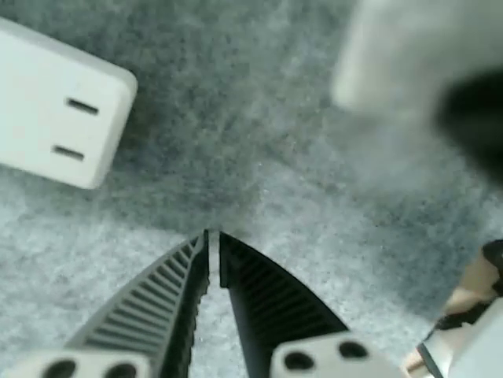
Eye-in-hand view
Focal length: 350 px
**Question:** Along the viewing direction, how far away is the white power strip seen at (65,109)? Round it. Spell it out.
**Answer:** Eight centimetres

